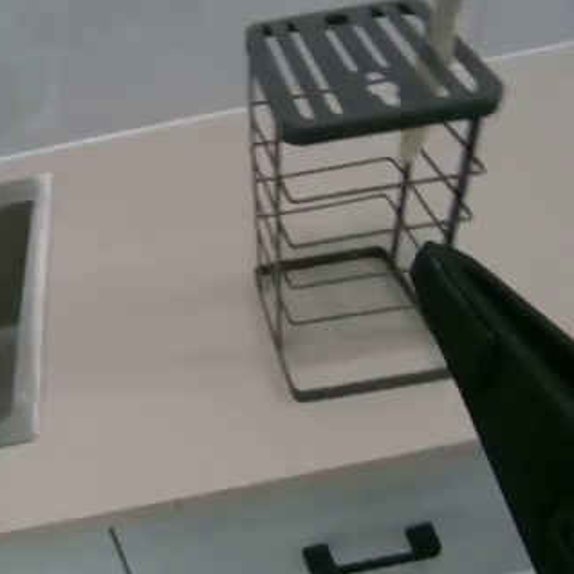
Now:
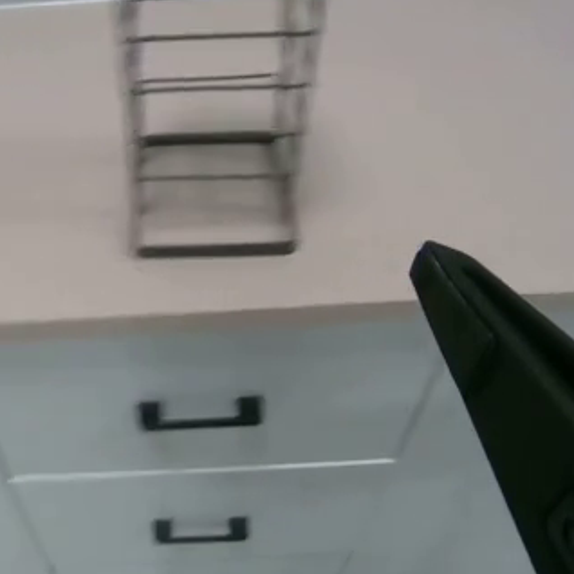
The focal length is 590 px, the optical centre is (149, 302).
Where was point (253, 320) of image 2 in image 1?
[447, 458]
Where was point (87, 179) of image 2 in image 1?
[212, 321]
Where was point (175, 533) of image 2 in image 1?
out of view
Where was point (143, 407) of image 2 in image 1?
[308, 552]
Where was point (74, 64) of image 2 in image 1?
[148, 198]
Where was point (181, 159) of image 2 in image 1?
[300, 288]
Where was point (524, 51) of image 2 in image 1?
out of view
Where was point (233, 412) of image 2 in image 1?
[408, 546]
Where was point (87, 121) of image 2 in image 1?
[186, 258]
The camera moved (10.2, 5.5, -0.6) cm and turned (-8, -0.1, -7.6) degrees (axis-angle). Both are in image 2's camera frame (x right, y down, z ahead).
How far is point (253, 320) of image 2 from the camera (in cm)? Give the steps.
Same point in image 1: (447, 458)
Lens distortion: small
Without the rotation = (447, 458) rotated by (8, 0.1, 7.6) degrees = (422, 409)
Parallax in x = 422 - 253 = 169 px
Pixels from centre = 422 - 149 = 273 px
Depth = (focal length * move right - pixels from centre * move ahead) / parallax = (590 * 10.2 - 273 * (-0.6)) / 169 = (6018 - (-163.8)) / 169 = 6181.8 / 169 = 36.6 cm
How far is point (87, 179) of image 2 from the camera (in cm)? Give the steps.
Same point in image 1: (212, 321)
Lens distortion: small
Without the rotation = (212, 321) rotated by (8, 0.1, 7.6) degrees = (216, 247)
Parallax in x = 216 - 87 = 129 px
Pixels from centre = 216 - 149 = 67 px
Depth = (focal length * move right - pixels from centre * move ahead) / parallax = (590 * 10.2 - 67 * (-0.6)) / 129 = (6018 - (-40.2)) / 129 = 6058.2 / 129 = 47.0 cm
